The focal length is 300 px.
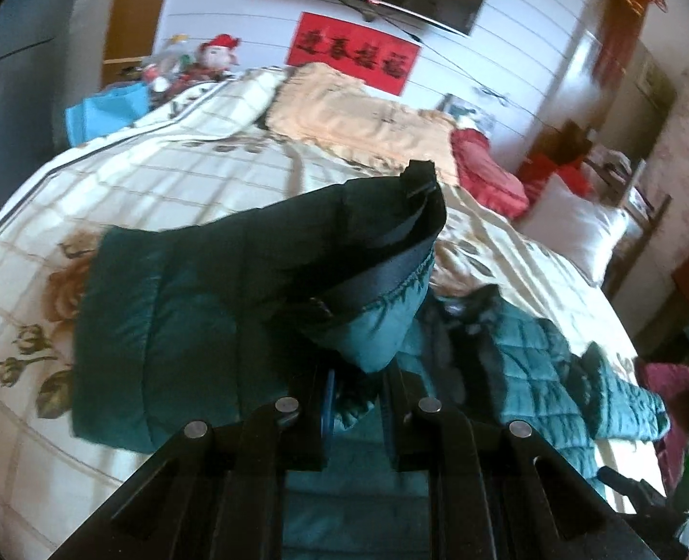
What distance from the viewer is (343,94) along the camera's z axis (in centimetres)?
86.9

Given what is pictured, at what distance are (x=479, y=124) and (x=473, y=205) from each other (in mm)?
535

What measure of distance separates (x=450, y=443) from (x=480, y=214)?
84.2 centimetres

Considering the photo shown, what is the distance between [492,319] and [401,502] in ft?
0.903

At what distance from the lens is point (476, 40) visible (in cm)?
81.8

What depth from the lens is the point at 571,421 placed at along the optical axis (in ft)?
0.904

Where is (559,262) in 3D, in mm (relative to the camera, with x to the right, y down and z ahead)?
(629, -51, 706)

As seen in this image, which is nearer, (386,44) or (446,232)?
(446,232)

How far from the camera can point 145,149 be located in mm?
466

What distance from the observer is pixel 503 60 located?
857 mm

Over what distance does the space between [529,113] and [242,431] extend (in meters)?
1.490

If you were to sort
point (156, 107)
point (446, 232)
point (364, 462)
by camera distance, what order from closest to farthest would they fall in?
point (364, 462) < point (446, 232) < point (156, 107)

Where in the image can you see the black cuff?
(422, 214)

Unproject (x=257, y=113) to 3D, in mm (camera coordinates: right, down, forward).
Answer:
(-277, -519, 799)

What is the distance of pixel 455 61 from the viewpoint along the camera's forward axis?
89.8 cm

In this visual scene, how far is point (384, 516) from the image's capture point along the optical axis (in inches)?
6.73

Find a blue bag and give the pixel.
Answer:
(103, 112)

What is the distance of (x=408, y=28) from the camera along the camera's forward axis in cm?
82.7

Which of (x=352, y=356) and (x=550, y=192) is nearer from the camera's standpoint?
(x=352, y=356)
